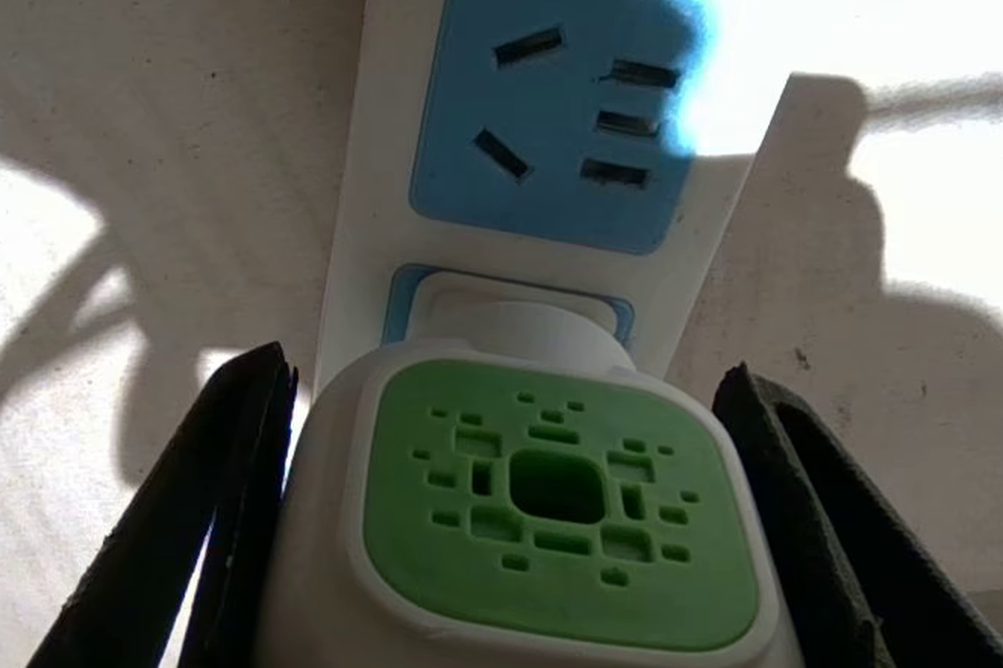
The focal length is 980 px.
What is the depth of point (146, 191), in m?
0.16
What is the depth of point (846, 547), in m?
0.09
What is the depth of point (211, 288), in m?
0.17
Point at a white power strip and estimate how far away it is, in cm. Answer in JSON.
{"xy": [394, 234], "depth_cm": 13.0}
